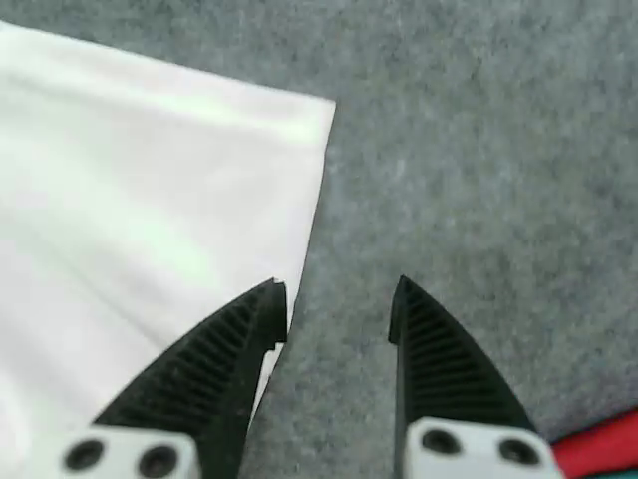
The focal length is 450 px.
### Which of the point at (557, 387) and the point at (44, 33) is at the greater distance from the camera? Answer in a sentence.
Checking the point at (557, 387) against the point at (44, 33), the farther from the camera turns out to be the point at (557, 387).

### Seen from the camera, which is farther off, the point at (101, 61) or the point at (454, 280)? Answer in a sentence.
Comparing the point at (454, 280) and the point at (101, 61), the more distant object is the point at (454, 280).

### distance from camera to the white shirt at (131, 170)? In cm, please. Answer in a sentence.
Seen from the camera, the white shirt at (131, 170) lies at a depth of 15.7 centimetres.

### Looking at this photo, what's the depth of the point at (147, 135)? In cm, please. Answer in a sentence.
By my estimate, the point at (147, 135) is 15.2 centimetres from the camera.

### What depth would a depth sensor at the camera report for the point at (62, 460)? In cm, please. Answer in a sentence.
The depth of the point at (62, 460) is 7.1 centimetres.

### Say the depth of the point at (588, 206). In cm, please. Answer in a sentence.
Along the camera's viewing axis, the point at (588, 206) is 16.7 centimetres out.

